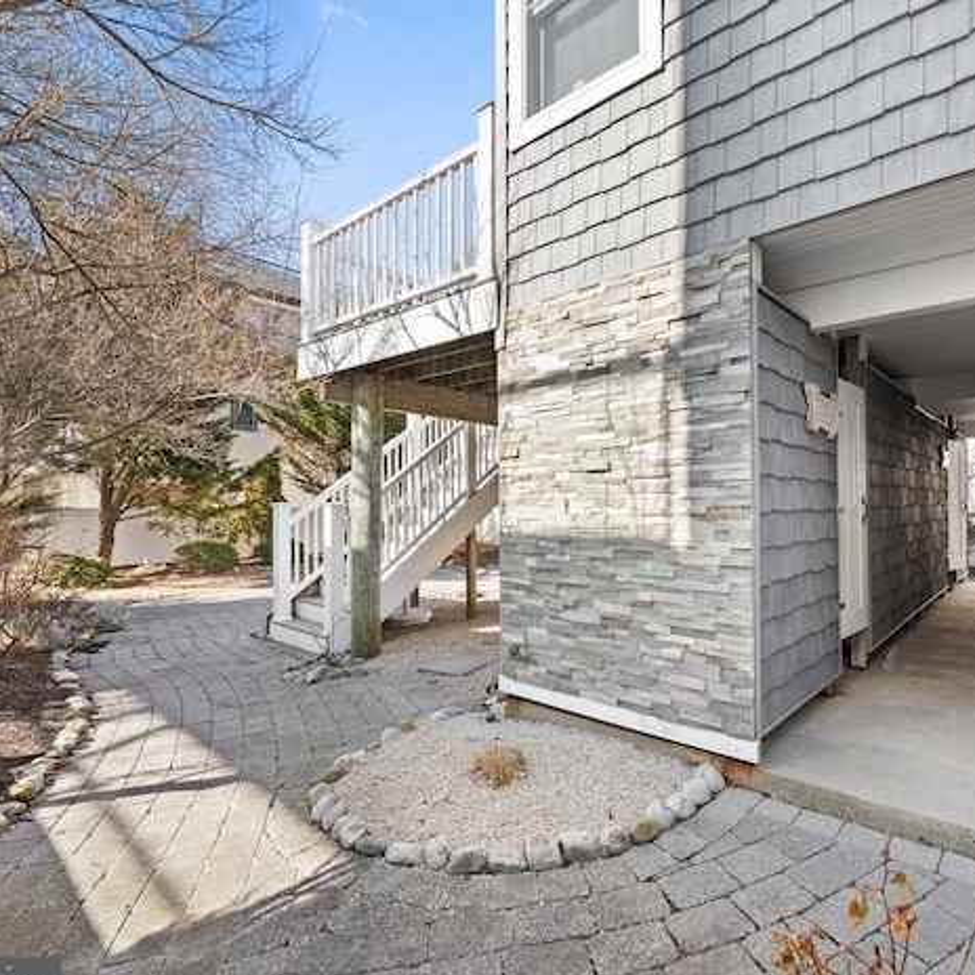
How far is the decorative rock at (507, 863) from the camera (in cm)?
235.7
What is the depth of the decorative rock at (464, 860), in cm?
236.5
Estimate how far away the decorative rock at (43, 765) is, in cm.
331.4
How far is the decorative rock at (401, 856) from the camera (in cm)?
242.8
